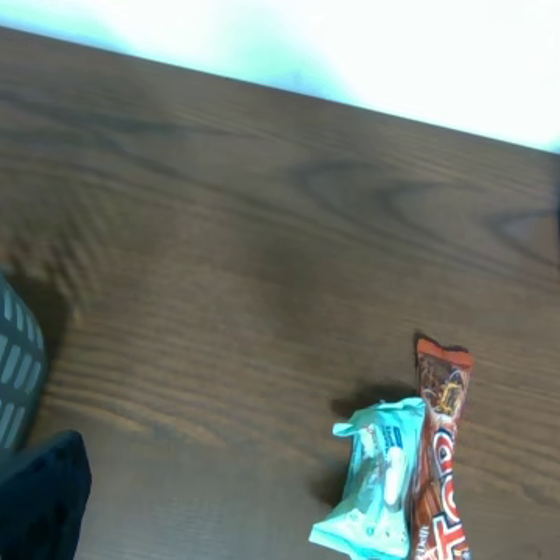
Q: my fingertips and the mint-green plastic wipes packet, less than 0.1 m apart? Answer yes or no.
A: no
